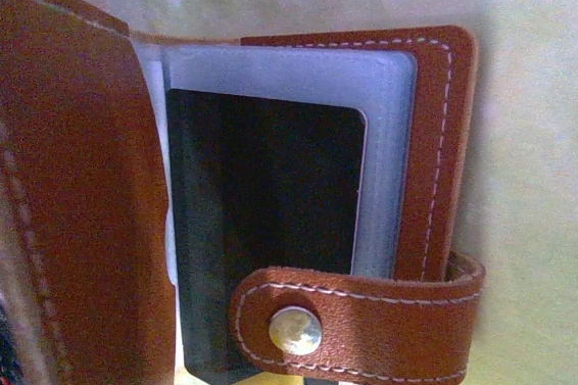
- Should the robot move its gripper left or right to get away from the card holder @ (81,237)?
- Right
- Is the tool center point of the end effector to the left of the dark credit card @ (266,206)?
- No
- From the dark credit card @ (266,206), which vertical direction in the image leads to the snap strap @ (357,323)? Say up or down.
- Down
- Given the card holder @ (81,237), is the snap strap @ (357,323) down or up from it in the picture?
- Down
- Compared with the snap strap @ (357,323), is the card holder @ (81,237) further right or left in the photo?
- Left
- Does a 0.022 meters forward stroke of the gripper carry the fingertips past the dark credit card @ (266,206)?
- Yes
